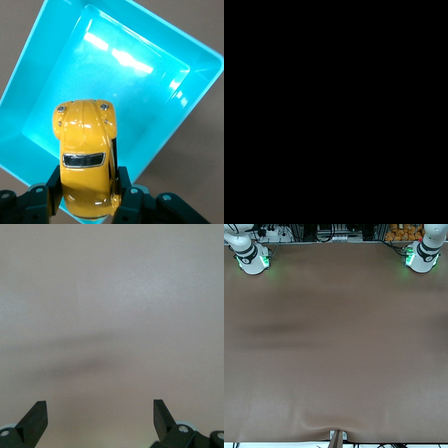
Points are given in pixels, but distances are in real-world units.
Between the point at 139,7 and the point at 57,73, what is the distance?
8.02 inches

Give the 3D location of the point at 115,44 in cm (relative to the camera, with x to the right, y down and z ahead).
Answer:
(0.5, -12.3, 33.3)

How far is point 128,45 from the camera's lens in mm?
330

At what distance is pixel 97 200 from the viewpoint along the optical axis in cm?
13.1

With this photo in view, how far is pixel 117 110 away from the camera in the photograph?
353 mm

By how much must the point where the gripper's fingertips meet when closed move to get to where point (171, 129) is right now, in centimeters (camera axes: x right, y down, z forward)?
(10.2, -4.0, 9.5)

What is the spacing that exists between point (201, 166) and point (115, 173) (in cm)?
27.6

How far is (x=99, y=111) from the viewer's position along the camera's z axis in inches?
5.25

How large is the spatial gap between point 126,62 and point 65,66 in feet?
0.390

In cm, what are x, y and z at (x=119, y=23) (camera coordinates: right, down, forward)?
(1.3, -15.8, 32.4)

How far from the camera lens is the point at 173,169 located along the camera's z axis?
364 mm

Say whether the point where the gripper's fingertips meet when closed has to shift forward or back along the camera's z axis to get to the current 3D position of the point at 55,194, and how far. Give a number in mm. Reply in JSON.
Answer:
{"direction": "back", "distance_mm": 35}

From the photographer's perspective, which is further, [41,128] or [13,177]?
[13,177]

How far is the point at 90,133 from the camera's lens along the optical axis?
12.7 cm

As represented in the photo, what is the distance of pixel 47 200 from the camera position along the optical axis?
106 mm

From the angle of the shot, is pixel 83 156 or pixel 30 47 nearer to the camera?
pixel 83 156

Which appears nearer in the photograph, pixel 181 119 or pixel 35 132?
pixel 181 119

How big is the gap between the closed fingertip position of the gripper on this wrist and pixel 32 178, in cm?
19.9

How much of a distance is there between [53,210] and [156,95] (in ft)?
0.873

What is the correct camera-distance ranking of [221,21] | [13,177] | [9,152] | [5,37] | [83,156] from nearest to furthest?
1. [83,156]
2. [221,21]
3. [9,152]
4. [5,37]
5. [13,177]

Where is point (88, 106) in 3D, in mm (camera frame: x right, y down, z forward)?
(-17, -4, 134)

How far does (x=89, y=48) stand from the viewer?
341 mm

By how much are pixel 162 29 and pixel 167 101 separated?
0.444 ft

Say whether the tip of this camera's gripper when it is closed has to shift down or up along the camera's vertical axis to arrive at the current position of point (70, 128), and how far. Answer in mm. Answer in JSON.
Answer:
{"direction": "up", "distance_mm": 53}

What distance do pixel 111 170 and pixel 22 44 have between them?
0.336 meters

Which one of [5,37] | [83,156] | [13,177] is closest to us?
[83,156]

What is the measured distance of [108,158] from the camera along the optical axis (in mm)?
131
